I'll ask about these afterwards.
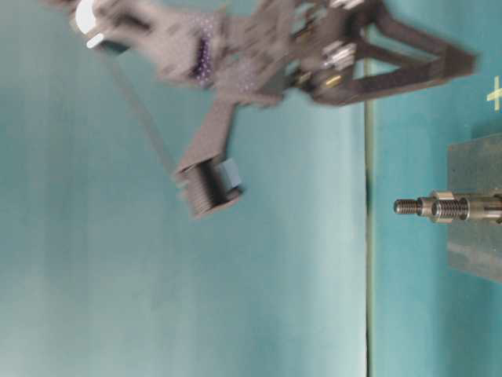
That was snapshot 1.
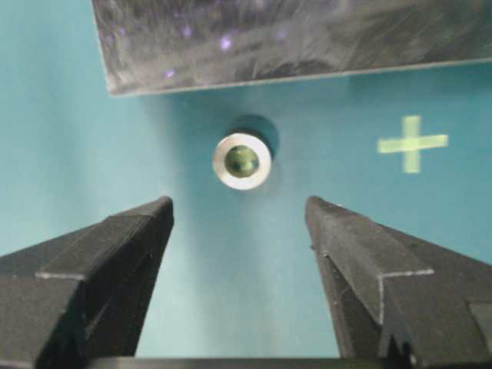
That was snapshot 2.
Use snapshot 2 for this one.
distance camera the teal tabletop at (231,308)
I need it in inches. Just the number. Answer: 10
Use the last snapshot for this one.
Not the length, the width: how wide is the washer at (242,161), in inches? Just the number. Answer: 1
